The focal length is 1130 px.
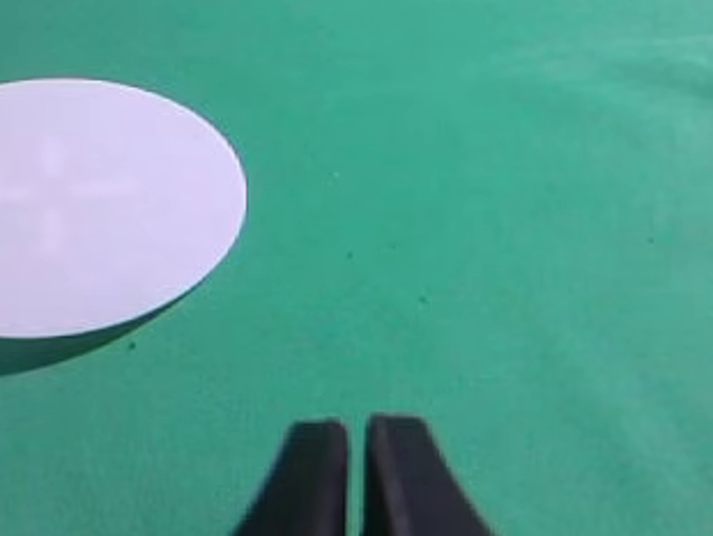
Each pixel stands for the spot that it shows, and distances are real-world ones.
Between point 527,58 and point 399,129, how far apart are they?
0.06 metres

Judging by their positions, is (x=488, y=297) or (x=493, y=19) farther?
(x=493, y=19)

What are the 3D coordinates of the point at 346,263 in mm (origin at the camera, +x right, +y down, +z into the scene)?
(-3, -1, 327)

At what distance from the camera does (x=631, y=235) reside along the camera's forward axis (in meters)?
0.33

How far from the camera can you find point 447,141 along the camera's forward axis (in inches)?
14.42

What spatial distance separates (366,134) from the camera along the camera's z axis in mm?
372

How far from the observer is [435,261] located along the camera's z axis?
1.069 feet

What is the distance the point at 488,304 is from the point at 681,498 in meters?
0.07

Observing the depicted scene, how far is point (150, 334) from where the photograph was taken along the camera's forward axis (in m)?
0.31

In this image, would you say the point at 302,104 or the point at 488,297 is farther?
the point at 302,104

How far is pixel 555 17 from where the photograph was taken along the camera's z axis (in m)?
0.42

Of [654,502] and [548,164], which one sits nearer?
[654,502]

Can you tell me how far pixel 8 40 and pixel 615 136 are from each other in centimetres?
23.0

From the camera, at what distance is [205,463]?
0.28m

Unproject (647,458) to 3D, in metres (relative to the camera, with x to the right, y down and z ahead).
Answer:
(0.069, 0.045, 0.272)

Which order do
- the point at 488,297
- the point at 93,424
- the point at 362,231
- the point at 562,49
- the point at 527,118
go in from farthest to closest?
the point at 562,49 > the point at 527,118 > the point at 362,231 > the point at 488,297 > the point at 93,424

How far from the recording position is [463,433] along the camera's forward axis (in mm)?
280

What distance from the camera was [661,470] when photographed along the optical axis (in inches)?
10.63

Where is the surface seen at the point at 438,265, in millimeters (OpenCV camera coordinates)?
(23, -1, 324)

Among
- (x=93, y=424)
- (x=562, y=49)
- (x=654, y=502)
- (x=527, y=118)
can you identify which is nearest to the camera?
(x=654, y=502)

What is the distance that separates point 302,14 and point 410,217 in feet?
0.42

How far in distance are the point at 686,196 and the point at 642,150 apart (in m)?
0.02

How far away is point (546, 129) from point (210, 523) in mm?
174
